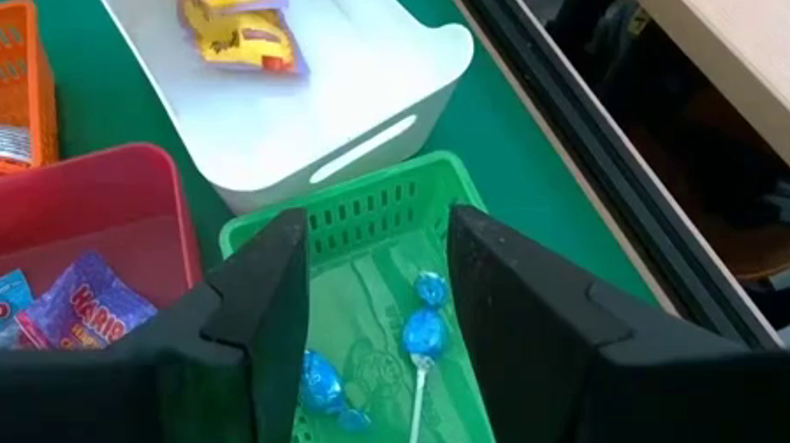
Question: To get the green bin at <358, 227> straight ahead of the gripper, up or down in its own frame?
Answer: down

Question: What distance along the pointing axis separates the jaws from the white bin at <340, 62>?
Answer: 245 millimetres

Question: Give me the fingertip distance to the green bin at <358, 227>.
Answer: 173 millimetres

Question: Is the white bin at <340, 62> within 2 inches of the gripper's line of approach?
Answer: yes

